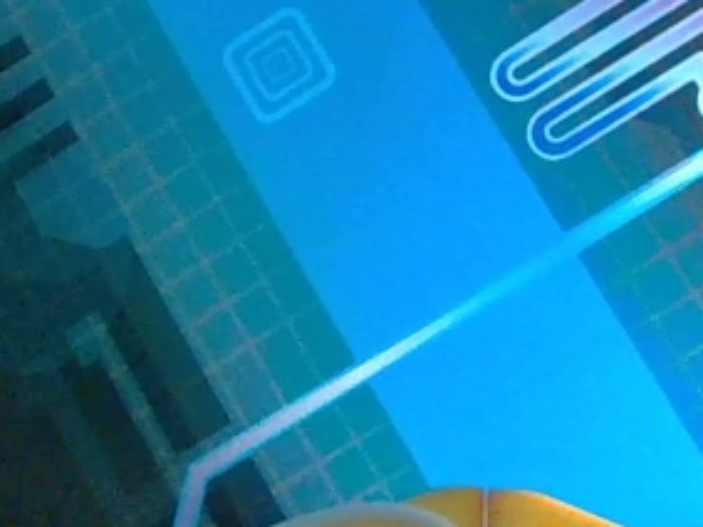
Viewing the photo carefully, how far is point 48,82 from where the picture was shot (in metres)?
0.820

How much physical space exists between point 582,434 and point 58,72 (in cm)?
51.3

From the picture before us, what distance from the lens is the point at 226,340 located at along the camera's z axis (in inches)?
30.90

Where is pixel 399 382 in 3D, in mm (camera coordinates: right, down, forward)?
(39, 90, 752)

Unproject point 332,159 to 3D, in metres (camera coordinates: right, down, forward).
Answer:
(-0.013, -0.083, 0.763)

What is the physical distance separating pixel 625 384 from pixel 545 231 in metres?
0.129

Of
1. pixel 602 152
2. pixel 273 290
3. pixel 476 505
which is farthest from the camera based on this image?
pixel 273 290

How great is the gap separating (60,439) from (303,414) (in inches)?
7.89

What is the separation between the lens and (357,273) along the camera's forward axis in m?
0.760

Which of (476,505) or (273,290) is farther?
(273,290)

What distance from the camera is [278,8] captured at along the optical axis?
77.3 centimetres

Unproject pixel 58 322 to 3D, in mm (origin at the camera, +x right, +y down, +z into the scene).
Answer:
(-234, 46, 817)

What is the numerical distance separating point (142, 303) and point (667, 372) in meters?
0.415

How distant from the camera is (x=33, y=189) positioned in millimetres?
823

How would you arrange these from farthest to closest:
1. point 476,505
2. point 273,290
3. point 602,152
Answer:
point 273,290
point 602,152
point 476,505

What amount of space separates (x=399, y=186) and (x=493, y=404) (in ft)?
0.596

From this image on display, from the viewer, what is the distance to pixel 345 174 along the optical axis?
2.497 feet

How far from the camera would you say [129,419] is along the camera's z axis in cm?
80.2

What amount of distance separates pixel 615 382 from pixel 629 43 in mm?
257

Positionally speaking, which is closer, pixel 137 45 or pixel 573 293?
pixel 573 293

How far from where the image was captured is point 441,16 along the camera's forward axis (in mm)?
741

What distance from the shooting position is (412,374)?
2.461 ft
